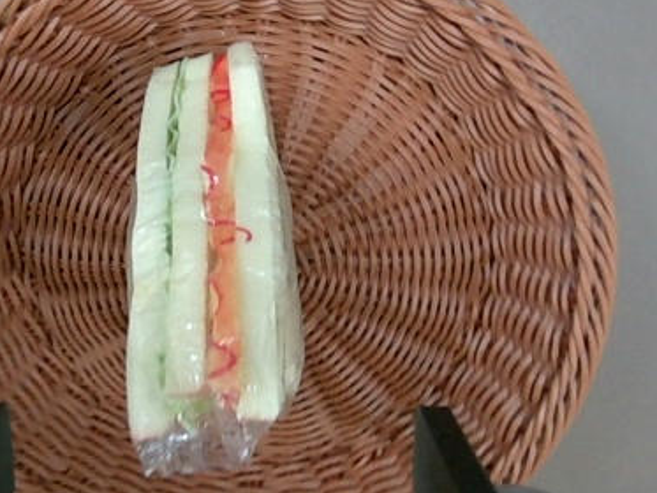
**Question:** nearer the camera? point [219, 294] or point [395, 198]
Reply in plain English.
**Answer:** Point [219, 294] is closer.

**Question:** What's the camera depth reading for point [157, 243]? Roughly is fine. Reply in plain English.
**Answer:** It's about 0.23 m away.

**Question:** Tell me the depth offset from point [191, 419] to point [131, 161]. Roughly is fine. Reply in plain English.
**Answer:** About 0.09 m.

